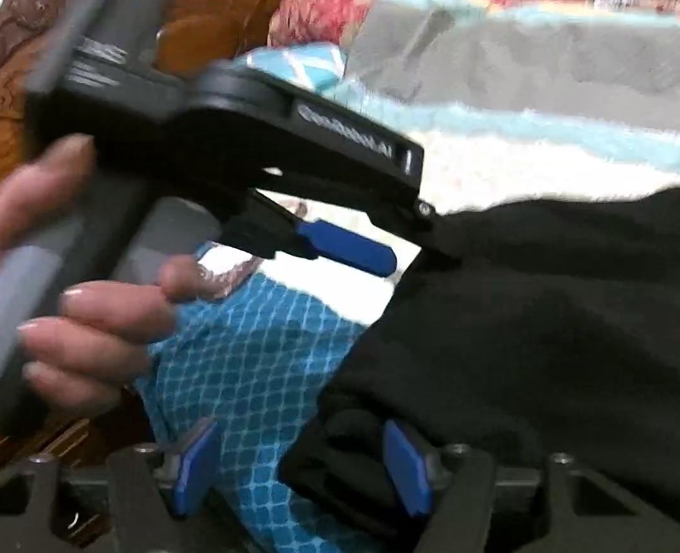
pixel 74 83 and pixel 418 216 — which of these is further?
pixel 418 216

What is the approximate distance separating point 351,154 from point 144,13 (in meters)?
0.077

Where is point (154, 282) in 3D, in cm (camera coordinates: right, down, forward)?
(-6.0, 0.1, 15.1)

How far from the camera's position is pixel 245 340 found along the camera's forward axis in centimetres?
32.1

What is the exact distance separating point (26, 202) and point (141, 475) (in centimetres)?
9.1

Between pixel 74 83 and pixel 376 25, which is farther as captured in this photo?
pixel 376 25

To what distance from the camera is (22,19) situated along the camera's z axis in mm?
680

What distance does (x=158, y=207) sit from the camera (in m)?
0.144

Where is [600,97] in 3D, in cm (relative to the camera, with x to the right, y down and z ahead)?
(35.0, -24.6, 55.3)

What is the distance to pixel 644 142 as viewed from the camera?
1.433 feet

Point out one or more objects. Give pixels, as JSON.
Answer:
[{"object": "pants", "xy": [582, 352]}]

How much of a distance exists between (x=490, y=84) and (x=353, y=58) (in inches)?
11.41

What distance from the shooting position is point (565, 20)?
63.7 cm

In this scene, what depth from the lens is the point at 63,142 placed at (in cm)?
11.8

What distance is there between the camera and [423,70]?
2.525ft

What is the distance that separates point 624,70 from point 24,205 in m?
0.710

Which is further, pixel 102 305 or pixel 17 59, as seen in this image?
pixel 17 59

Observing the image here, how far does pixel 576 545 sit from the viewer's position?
5.6 cm
